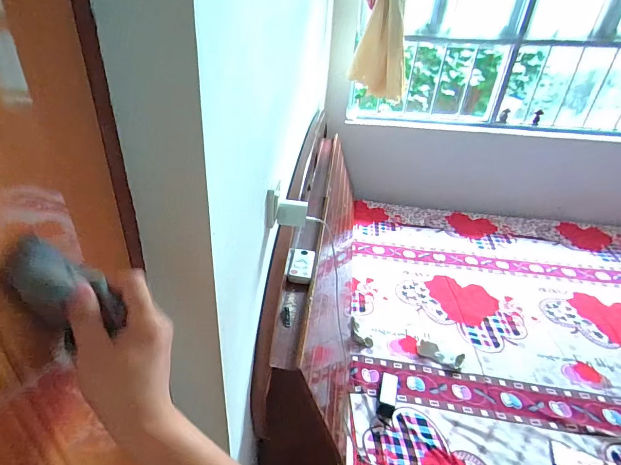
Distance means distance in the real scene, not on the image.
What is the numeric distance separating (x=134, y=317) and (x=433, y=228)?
2.031 m

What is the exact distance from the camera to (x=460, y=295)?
1.674 metres

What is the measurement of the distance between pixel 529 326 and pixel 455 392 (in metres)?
0.493

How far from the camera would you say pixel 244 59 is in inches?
24.81

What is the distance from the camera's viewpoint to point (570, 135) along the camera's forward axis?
218.8 centimetres

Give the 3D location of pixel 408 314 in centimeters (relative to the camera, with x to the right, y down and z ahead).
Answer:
(38.4, 33.3, 156.0)

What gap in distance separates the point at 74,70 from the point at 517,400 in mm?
1436

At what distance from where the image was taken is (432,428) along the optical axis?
3.753 feet

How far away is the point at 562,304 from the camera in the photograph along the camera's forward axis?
5.464ft

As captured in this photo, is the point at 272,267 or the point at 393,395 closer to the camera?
the point at 272,267

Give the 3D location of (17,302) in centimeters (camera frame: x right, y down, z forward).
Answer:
(-21.6, 5.2, 25.3)

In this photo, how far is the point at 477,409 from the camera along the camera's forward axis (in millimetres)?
1238

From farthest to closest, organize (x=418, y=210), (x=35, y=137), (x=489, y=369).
(x=418, y=210)
(x=489, y=369)
(x=35, y=137)

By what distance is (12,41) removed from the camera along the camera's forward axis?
0.769 feet

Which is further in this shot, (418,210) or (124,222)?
(418,210)

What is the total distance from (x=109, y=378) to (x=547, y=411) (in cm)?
137.8

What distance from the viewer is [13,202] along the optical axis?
0.794 feet

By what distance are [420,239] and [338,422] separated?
1.223m

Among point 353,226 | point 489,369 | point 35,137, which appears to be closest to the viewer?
point 35,137

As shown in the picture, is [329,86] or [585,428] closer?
[585,428]

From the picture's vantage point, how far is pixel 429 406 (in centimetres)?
120.5

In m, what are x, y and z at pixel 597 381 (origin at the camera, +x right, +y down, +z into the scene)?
(0.939, 0.496, 1.346)

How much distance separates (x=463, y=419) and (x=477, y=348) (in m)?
0.322
